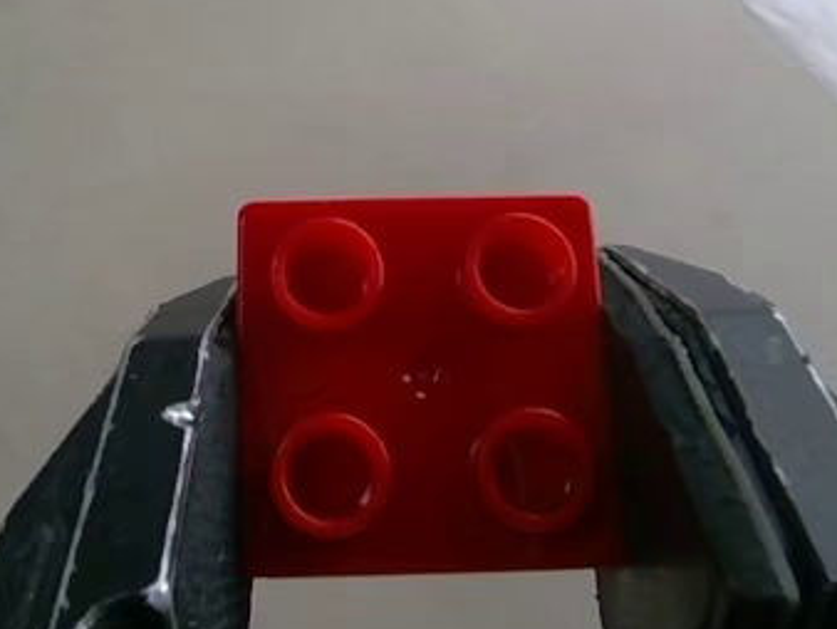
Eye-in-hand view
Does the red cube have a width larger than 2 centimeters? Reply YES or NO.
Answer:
YES.
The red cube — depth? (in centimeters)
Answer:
About 8.1 centimeters.
